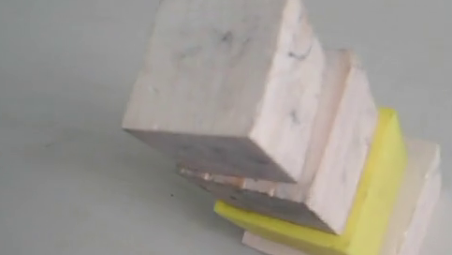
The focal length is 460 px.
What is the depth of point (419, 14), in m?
0.346
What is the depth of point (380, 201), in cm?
19.8
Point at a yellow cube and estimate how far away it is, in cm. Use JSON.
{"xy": [355, 247], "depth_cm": 18.0}
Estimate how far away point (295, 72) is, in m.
0.123
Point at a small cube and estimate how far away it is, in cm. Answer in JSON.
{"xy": [224, 98], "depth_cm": 11.3}
